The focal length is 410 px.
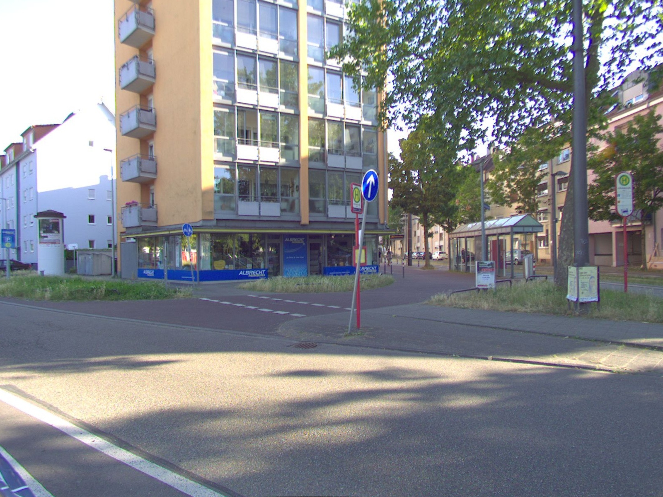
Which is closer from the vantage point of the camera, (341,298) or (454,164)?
(341,298)

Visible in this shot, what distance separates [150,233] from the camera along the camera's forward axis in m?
21.8

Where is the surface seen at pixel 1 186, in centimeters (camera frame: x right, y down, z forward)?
(-4464, -806, 5400)

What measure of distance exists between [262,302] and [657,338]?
10188 mm

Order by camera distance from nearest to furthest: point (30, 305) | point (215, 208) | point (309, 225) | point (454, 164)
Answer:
point (30, 305), point (454, 164), point (215, 208), point (309, 225)

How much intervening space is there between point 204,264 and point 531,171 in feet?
139

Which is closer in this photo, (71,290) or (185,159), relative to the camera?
(71,290)

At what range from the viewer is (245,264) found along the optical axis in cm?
2374

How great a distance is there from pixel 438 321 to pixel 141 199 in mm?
21618

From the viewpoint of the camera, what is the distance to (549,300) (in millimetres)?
12028

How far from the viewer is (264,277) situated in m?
21.9

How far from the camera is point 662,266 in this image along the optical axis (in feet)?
99.1

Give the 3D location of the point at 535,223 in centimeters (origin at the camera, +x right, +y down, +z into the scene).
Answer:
(1001, -118, 2080)

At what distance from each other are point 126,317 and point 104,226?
4066 centimetres

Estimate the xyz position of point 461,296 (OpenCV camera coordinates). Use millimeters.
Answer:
(4336, 1554, 13981)

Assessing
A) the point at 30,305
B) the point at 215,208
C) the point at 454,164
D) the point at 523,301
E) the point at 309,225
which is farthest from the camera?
the point at 309,225

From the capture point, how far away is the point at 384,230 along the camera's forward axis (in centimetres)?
2444

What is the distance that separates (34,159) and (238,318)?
4357 centimetres

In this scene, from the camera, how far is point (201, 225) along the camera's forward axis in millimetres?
19573

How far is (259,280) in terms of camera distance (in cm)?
2183

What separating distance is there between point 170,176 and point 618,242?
35205mm

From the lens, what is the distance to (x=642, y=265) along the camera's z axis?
3469 cm
